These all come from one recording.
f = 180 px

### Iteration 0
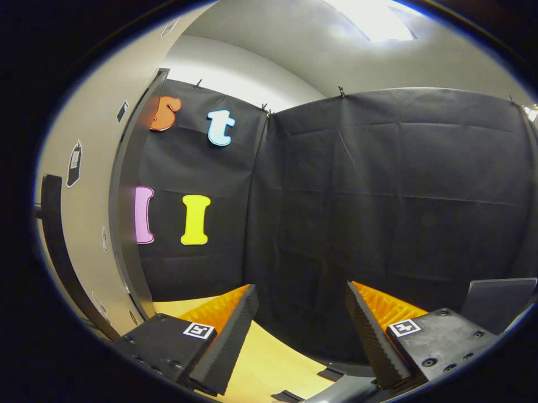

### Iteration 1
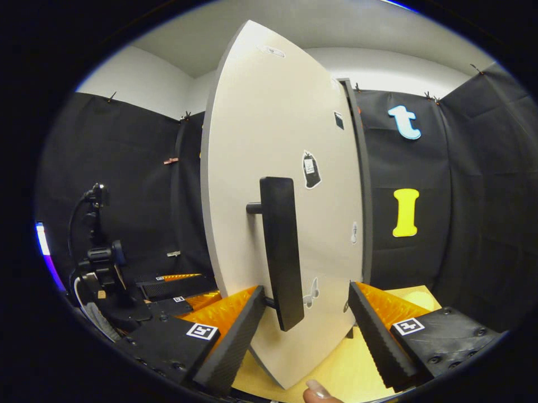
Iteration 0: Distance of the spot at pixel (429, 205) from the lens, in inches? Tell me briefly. Approximately 18.8 inches.
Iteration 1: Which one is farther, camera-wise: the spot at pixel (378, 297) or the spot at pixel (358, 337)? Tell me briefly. I'd go with the spot at pixel (358, 337).
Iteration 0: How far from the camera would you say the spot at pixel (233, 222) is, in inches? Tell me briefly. About 44.6 inches.
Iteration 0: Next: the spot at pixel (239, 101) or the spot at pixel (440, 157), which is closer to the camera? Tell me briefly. I'd say the spot at pixel (440, 157).
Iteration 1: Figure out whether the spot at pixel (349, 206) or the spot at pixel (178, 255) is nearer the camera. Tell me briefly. Looks like the spot at pixel (349, 206).
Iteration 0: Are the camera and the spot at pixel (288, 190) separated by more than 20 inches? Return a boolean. true
